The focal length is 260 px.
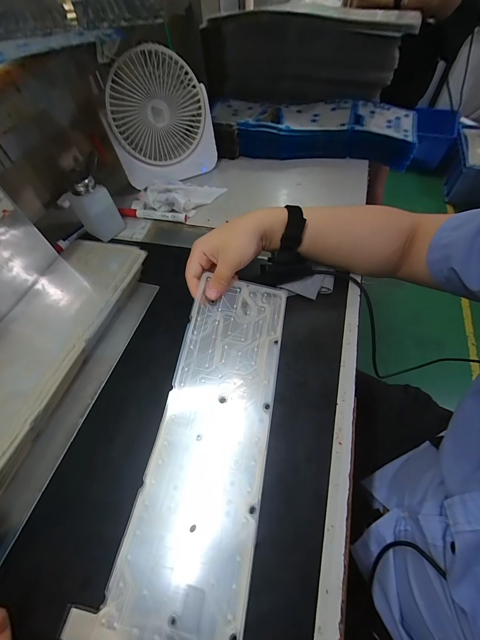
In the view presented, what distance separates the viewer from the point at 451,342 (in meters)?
1.326

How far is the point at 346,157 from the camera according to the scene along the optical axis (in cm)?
59.8

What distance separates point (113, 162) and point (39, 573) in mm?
789

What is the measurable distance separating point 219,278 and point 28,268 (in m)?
0.278

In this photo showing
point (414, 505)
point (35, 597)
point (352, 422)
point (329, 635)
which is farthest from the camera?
point (35, 597)

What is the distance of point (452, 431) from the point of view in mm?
299

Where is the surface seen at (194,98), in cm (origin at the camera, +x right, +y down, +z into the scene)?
(-8.1, -39.8, 49.4)

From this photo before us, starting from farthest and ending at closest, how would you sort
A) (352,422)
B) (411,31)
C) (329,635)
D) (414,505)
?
(411,31) > (414,505) > (352,422) > (329,635)

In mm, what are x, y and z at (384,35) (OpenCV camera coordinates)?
(290, -565, 540)

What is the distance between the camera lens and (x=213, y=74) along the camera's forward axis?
0.623 metres

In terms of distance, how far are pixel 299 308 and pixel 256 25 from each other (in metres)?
0.611

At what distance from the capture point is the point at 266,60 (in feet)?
1.979

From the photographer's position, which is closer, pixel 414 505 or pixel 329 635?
pixel 329 635

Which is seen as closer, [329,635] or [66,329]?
[329,635]

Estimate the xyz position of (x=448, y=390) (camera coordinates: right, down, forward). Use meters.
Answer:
(0.934, 0.321, 1.155)

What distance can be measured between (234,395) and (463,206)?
2701 millimetres

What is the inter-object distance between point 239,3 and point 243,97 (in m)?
1.150

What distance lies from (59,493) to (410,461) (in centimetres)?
62.8

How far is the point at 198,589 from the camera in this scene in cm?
22.6

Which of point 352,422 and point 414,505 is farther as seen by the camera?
point 414,505

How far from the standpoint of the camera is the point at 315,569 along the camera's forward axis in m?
0.225

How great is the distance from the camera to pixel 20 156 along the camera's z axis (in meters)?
0.536

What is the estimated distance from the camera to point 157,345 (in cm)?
62.3
